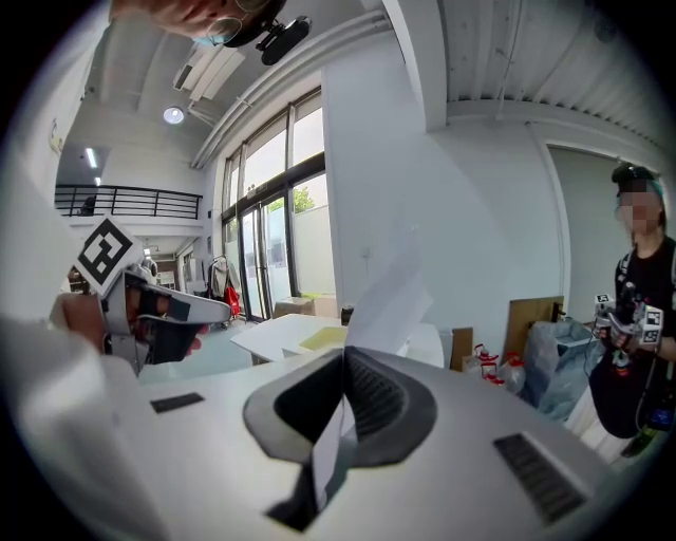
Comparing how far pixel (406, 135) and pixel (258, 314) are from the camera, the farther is pixel (258, 314).
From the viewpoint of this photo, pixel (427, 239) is 1.3 metres away.
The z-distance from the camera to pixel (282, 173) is 2.4 metres.
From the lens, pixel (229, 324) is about 3.0 metres away.
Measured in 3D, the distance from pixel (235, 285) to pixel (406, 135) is 3.9 metres.
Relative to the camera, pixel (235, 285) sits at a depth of 3.1 metres.
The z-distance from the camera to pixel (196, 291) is 3.3 metres.
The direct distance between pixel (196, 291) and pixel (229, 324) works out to 1.6 metres.
